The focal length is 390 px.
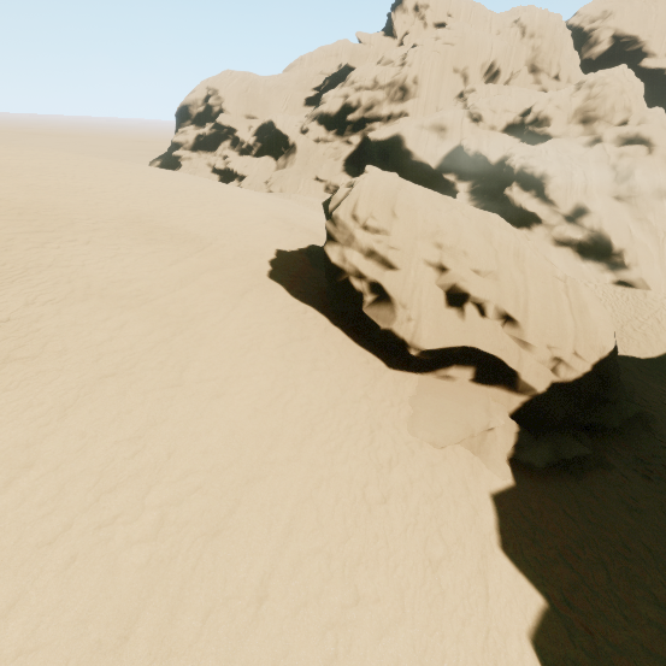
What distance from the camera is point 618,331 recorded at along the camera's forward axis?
1841 cm

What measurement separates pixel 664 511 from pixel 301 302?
10457 mm

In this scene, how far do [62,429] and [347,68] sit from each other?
65598mm

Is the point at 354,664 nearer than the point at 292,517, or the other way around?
the point at 354,664

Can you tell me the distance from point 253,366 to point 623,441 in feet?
34.9

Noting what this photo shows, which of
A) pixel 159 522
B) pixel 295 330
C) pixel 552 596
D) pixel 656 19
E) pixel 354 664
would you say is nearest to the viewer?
pixel 354 664

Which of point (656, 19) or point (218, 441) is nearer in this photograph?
point (218, 441)

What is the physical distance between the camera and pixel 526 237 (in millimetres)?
14979

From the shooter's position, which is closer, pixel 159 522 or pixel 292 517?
pixel 159 522

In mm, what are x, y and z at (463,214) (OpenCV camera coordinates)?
(3931, -3598, 11707)

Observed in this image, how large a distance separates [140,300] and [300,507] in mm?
6096

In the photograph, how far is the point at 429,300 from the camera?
10.3 metres

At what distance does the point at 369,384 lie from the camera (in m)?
9.66

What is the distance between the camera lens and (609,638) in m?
6.11

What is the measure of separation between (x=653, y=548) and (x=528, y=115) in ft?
123

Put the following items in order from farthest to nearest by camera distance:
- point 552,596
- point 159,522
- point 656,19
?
point 656,19
point 552,596
point 159,522

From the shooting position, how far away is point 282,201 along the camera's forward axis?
103ft

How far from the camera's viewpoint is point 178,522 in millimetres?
5297

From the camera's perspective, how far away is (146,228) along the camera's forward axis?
13.2 meters

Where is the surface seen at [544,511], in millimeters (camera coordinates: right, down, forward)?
(4300, 3616, 8031)

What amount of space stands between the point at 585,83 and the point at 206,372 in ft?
136

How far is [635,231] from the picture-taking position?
23083 mm

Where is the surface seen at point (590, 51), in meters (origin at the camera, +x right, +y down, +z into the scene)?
(39.49, -43.35, 59.02)
